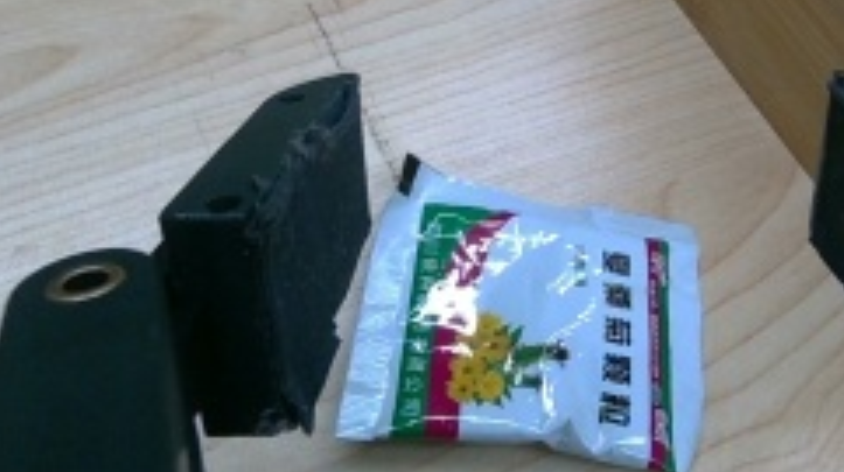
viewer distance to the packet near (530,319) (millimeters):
170
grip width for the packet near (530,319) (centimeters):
7.9
